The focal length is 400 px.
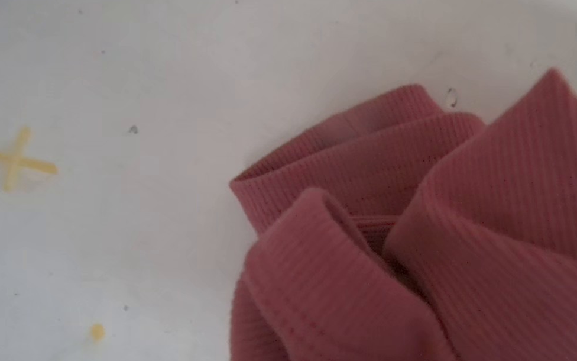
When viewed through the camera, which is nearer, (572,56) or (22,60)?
(572,56)

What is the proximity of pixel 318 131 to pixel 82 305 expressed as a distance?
0.09 metres

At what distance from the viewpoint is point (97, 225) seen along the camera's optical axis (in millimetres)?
136

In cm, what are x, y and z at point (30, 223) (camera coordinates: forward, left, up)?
(13.9, 7.5, -1.3)

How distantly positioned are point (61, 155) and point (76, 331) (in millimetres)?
50

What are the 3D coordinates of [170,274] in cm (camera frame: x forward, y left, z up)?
(13.2, 3.5, -2.8)

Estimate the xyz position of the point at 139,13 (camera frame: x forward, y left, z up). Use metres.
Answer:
(0.138, 0.043, 0.047)

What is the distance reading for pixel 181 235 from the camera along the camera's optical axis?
13.2 cm

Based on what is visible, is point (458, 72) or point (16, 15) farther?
point (16, 15)

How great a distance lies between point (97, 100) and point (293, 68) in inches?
2.35

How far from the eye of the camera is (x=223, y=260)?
130 mm

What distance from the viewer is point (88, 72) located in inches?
5.49

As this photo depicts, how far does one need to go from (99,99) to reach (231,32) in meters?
0.04

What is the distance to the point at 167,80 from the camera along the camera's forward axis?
0.446 feet

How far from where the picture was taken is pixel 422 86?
12.4 cm

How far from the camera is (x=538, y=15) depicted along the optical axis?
4.73 inches

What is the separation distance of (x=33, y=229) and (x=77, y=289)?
21 mm

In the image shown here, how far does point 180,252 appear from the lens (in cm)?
13.2

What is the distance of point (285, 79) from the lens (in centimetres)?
13.1
